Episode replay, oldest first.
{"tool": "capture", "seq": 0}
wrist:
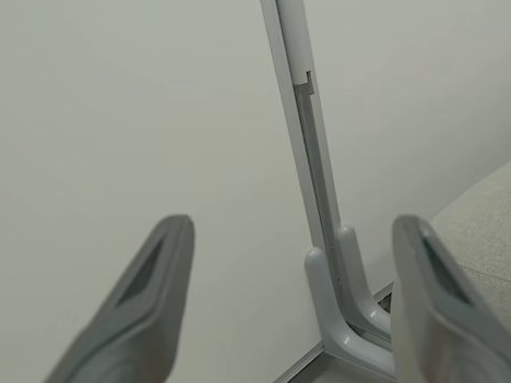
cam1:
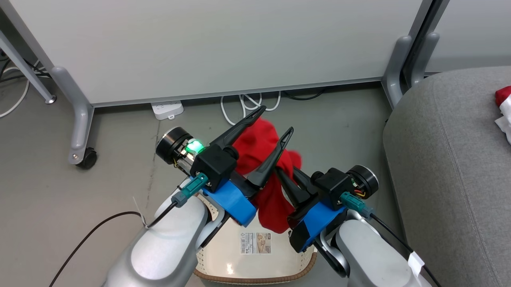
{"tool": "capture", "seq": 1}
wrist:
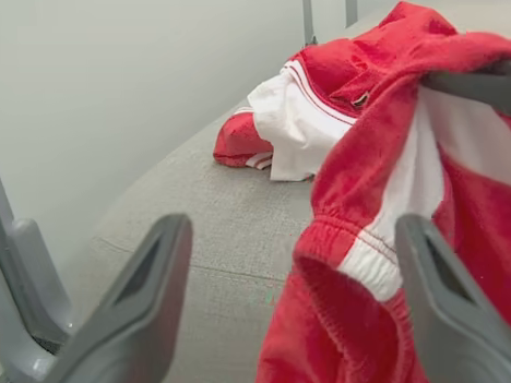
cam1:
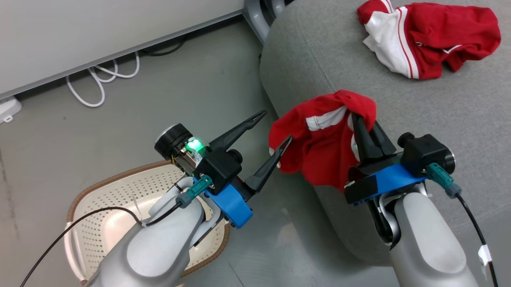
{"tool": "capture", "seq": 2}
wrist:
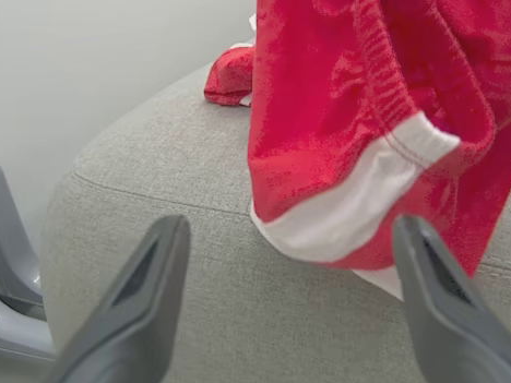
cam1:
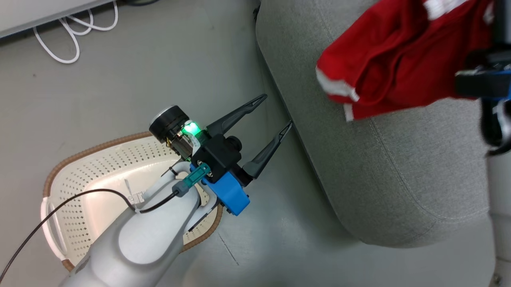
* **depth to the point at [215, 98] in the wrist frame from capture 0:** 66.4 cm
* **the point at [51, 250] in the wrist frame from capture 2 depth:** 42.1 cm
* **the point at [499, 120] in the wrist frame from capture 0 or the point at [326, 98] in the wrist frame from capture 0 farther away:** the point at [499, 120] in the wrist frame from capture 0
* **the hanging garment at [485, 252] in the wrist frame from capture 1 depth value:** 17.3 cm
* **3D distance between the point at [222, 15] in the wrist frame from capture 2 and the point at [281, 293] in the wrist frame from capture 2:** 89.0 cm
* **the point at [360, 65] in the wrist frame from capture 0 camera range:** 81.6 cm
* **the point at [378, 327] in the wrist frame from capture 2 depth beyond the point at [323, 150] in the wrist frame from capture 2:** 8.0 cm
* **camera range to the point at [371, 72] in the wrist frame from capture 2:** 18.9 cm
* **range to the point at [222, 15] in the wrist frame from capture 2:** 110.0 cm
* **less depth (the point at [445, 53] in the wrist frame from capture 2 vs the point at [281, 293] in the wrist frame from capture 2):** the point at [445, 53] in the wrist frame from capture 2
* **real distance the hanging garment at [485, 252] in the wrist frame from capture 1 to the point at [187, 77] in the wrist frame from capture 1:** 87.0 cm
